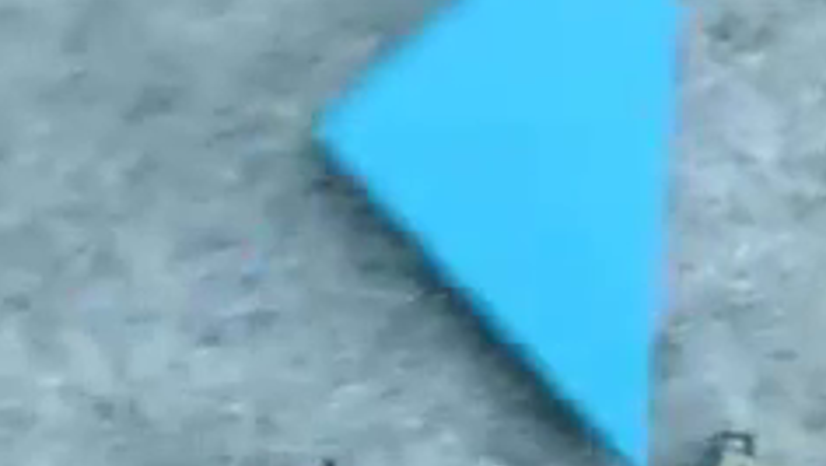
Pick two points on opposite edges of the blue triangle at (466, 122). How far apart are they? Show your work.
True size ≈ 2.5 cm
Edge pixels: (325, 112), (674, 139)
Apparent size = √((674 − 325)² + (139 − 112)²) = 350 px
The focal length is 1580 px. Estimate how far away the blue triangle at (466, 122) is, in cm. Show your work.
Depth = focal length × true size ÷ apparent size = 1580 × 2.5 ÷ 350 = 11.3 cm
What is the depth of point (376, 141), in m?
0.111
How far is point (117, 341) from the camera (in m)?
0.122
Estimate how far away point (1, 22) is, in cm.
11.5
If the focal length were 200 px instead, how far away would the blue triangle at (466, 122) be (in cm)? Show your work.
Depth = focal length × true size ÷ apparent size = 200 × 2.5 ÷ 350 = 1.4 cm
